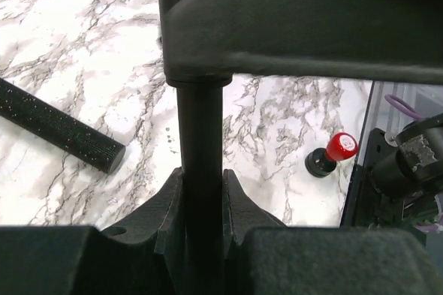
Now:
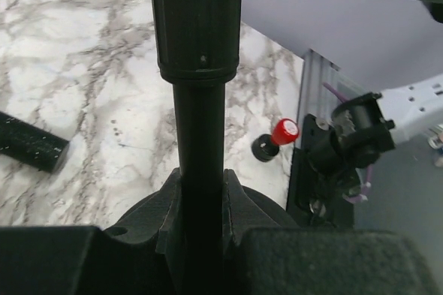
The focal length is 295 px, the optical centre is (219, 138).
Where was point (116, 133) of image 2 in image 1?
[169, 140]
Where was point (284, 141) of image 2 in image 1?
[340, 157]
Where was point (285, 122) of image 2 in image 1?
[341, 137]
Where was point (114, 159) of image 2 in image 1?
[164, 164]
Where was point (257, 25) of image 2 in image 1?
hidden
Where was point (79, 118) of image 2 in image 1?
[137, 124]
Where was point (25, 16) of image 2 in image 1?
[102, 35]
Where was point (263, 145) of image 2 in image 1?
[317, 159]
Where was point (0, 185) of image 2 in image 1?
[67, 181]
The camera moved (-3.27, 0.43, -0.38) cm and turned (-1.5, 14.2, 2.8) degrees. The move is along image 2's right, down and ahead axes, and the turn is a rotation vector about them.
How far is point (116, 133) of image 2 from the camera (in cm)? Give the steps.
In image 1: (169, 140)
Lens distortion: small
With the camera's turn undone = (169, 140) rotated by (1.5, -14.2, -2.8) degrees = (89, 137)
Parallax in x = 89 - 116 = -27 px
Pixels from centre = 89 - 219 = -130 px
Depth = (focal length * move right - pixels from centre * move ahead) / parallax = (295 * (-3.27) - (-130) * (-0.38)) / (-27) = (-964.65 - 49.4) / (-27) = -1014.05 / (-27) = 37.6 cm
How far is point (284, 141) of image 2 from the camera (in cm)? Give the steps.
In image 1: (340, 157)
Lens distortion: small
With the camera's turn undone = (340, 157) rotated by (1.5, -14.2, -2.8) degrees = (261, 144)
Parallax in x = 261 - 284 = -23 px
Pixels from centre = 261 - 219 = 42 px
Depth = (focal length * move right - pixels from centre * move ahead) / parallax = (295 * (-3.27) - 42 * (-0.38)) / (-23) = (-964.65 - (-15.96)) / (-23) = -948.69 / (-23) = 41.2 cm
